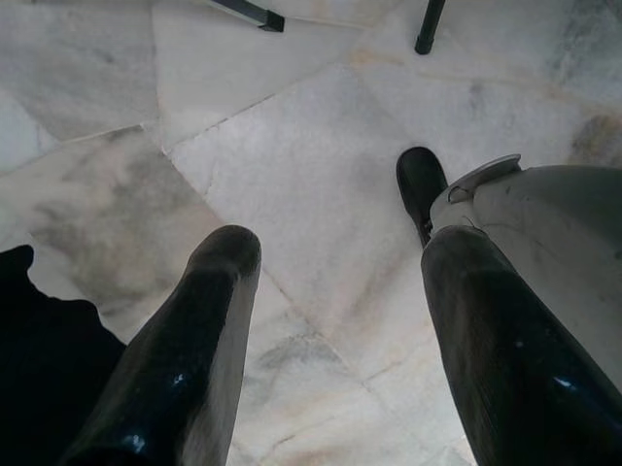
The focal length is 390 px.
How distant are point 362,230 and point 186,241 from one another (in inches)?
11.32

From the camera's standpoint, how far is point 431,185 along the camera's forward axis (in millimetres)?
548

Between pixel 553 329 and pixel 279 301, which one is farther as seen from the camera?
pixel 279 301

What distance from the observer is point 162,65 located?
594 millimetres

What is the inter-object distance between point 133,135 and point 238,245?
2.022ft

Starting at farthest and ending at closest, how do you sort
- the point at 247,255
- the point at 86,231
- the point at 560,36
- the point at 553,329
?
the point at 86,231, the point at 560,36, the point at 247,255, the point at 553,329

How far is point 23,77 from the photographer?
0.62m

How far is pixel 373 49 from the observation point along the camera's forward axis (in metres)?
0.56

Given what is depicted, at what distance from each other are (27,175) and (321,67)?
522 mm

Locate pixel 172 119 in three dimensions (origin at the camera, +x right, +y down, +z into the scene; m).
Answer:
(-0.217, -0.182, 0.609)

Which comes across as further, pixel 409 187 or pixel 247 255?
pixel 409 187

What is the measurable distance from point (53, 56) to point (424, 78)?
22.59 inches

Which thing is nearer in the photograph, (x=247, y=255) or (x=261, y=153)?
(x=247, y=255)

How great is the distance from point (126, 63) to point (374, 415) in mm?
699

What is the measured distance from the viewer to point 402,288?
622 mm

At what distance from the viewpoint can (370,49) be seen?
55.8 cm

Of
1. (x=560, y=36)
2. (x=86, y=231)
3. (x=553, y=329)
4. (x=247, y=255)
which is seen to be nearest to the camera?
(x=553, y=329)

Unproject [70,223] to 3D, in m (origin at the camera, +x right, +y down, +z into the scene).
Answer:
(-0.412, -0.021, 0.664)

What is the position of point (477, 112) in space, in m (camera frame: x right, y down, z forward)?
(0.238, -0.178, 0.559)

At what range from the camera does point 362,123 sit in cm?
58.0

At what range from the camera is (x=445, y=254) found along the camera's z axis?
89 mm

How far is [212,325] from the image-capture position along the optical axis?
0.06 m

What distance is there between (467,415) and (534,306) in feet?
0.09
